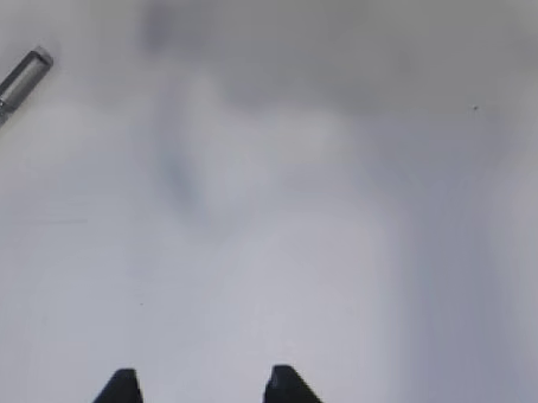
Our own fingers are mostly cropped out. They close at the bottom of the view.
Prompt: How far should the end effector advance along its axis to be level with the silver glue pen @ (20, 82)? (Unit: centimeters) Use a full sentence.
Response: In the gripper's forward direction, the gap from the tips to the silver glue pen @ (20, 82) measures 21.9 centimeters.

Prompt: Vertically, in the tool's frame, how far is it from the tool tip's line to the silver glue pen @ (20, 82)? (Unit: centimeters) Use a full sentence.
Response: On the wrist cam picture, the silver glue pen @ (20, 82) is away from where the fingers aim, vertically, by 3.3 centimeters up.

Prompt: The silver glue pen @ (20, 82) is to the right of the end effector, true? Return a boolean.
Response: False

